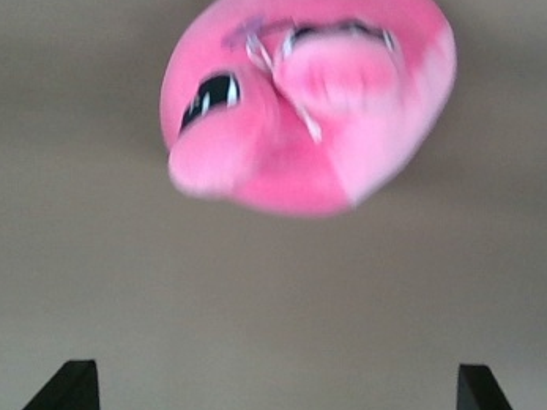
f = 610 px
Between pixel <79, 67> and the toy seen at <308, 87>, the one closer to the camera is the toy seen at <308, 87>.
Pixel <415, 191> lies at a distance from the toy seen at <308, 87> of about 24.5 centimeters.
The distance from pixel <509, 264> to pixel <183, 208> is 27.1 centimeters.
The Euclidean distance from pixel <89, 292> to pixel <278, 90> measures 33.7 centimeters.
